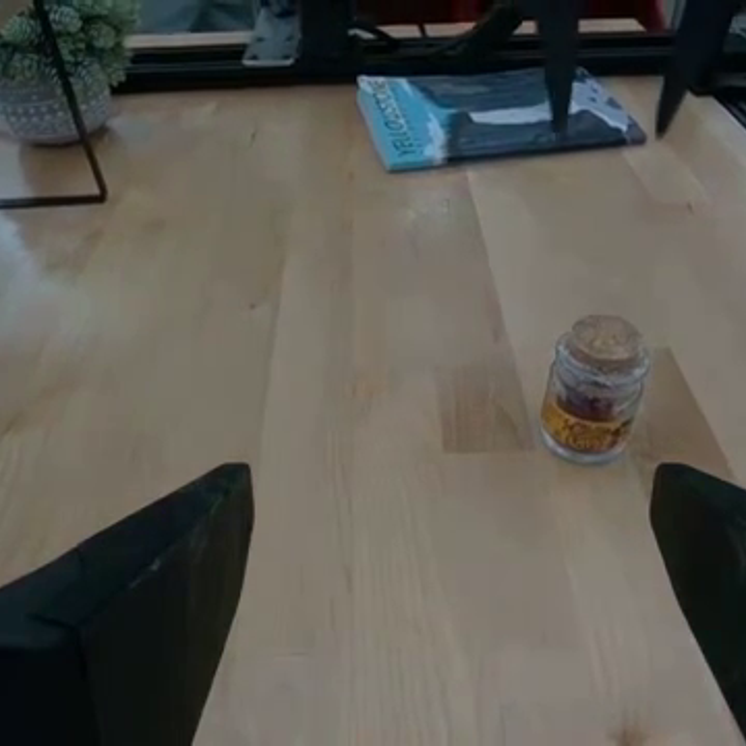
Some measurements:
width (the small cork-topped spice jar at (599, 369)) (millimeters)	38
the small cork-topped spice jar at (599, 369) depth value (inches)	11
